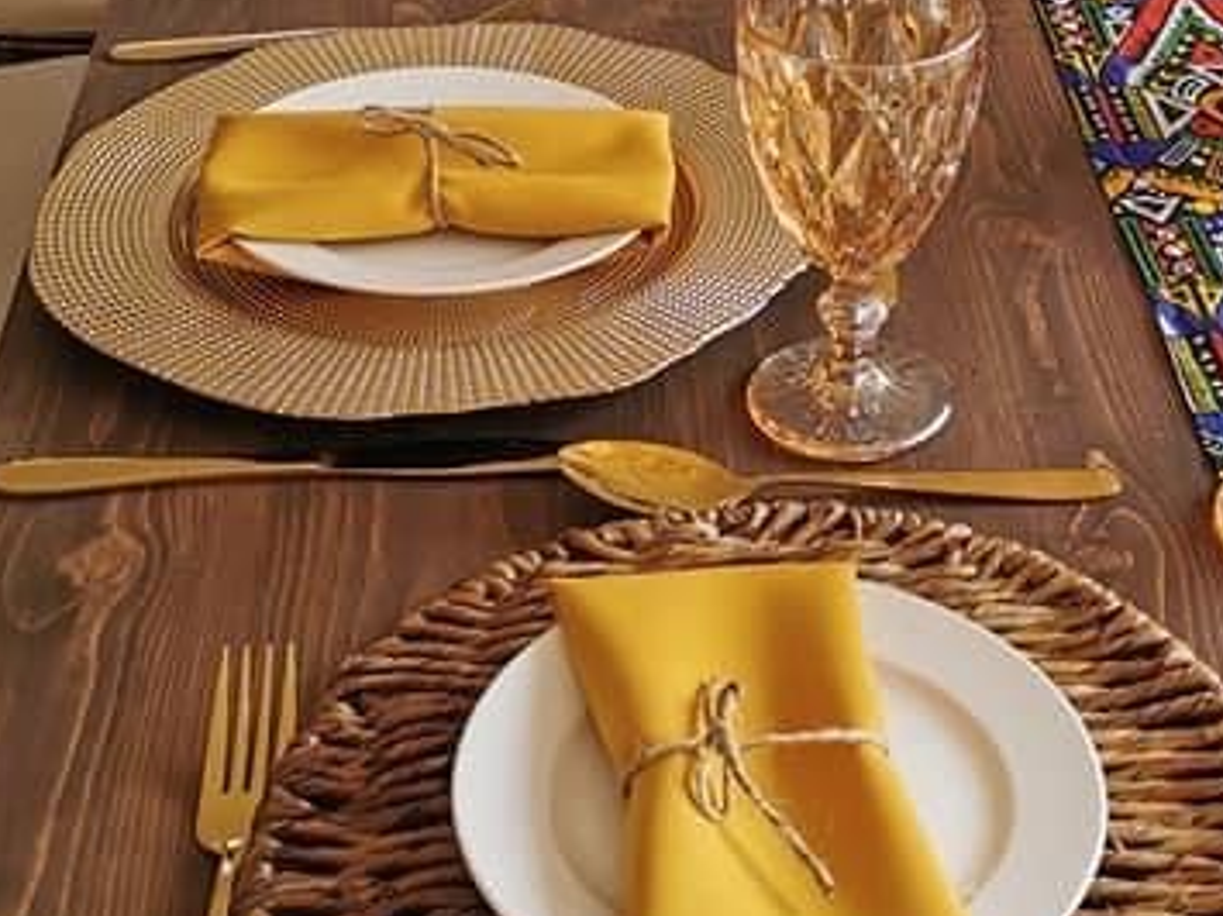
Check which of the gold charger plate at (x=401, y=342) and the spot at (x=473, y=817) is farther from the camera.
gold charger plate at (x=401, y=342)

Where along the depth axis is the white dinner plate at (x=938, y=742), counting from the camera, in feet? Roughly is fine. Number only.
4

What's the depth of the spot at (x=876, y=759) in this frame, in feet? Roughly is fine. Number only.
4

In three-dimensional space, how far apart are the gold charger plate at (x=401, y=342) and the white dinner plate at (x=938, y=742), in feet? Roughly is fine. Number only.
1

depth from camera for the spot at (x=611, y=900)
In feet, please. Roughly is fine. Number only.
4

